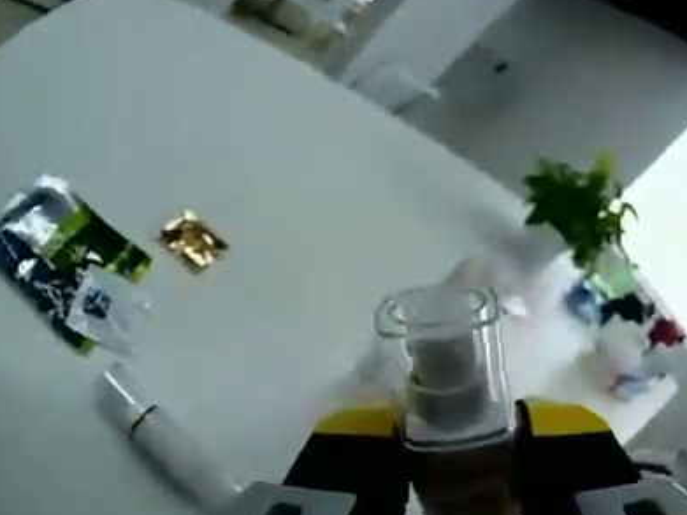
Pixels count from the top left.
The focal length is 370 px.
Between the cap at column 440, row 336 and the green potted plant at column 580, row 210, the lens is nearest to the cap.
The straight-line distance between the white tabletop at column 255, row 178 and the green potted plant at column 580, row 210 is 83 centimetres.
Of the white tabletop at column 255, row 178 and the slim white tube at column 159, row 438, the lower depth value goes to the slim white tube.
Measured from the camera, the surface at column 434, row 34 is 241 centimetres away.
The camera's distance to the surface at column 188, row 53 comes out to 63 centimetres.
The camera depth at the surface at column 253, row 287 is 38 centimetres.
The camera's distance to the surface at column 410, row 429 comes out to 9 centimetres.
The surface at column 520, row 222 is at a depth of 130 centimetres.
